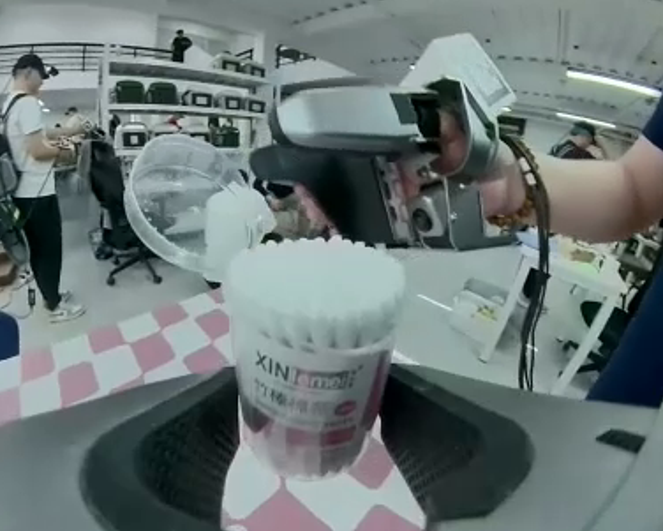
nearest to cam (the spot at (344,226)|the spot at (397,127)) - the spot at (397,127)
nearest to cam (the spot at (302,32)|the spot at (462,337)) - the spot at (462,337)
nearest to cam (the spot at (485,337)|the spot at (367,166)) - the spot at (367,166)
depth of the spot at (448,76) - 139 mm
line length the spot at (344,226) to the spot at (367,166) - 50 mm
